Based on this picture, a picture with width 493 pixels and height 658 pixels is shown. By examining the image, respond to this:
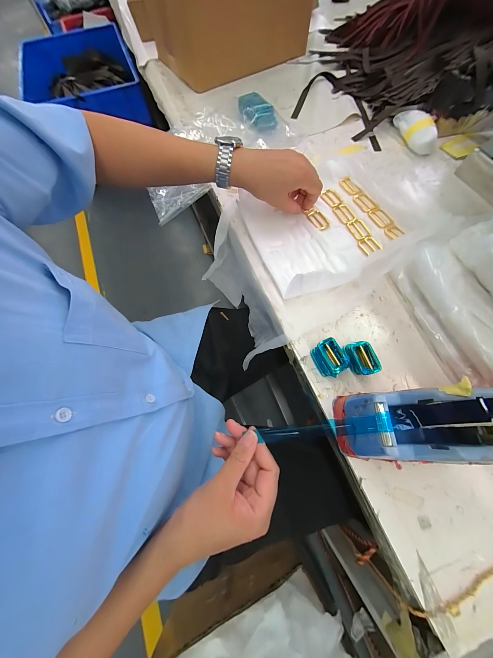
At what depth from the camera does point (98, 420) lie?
202 millimetres

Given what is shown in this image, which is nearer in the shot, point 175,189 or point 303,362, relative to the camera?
point 303,362

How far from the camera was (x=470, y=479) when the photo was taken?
28.2 centimetres

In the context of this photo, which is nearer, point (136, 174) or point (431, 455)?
point (431, 455)

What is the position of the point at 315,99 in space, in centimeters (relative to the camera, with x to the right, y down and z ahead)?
(17.5, -58.6, 60.1)

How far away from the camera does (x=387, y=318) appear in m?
0.366

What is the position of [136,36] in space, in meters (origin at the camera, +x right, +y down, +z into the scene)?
(-0.351, -0.929, 0.747)

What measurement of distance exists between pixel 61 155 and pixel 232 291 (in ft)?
1.067

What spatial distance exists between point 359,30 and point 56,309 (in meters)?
1.072

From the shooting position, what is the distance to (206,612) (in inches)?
22.84

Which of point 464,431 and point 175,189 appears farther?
point 175,189

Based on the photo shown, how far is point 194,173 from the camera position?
37.5 centimetres

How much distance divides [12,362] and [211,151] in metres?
0.364

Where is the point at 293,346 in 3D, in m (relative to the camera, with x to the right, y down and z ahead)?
(0.070, 0.026, 0.354)

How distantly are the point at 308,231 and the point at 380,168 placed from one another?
0.248m

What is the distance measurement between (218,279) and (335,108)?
1.702 feet

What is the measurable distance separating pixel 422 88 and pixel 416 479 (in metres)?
0.774

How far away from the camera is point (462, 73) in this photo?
17.65 inches

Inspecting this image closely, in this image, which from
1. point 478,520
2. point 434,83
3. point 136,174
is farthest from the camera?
point 434,83

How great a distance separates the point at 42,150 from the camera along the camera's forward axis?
25.2 centimetres

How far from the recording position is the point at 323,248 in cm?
41.5

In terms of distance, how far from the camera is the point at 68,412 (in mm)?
182

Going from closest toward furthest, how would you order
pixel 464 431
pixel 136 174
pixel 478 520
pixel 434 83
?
pixel 464 431
pixel 478 520
pixel 136 174
pixel 434 83
